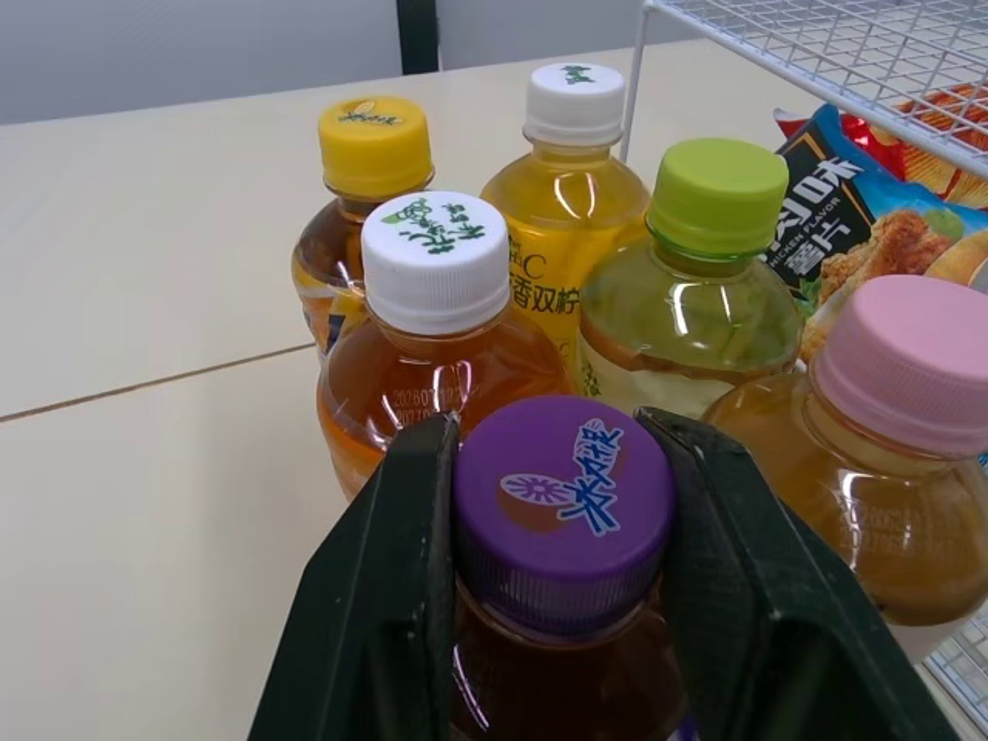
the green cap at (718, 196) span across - 2.8 cm
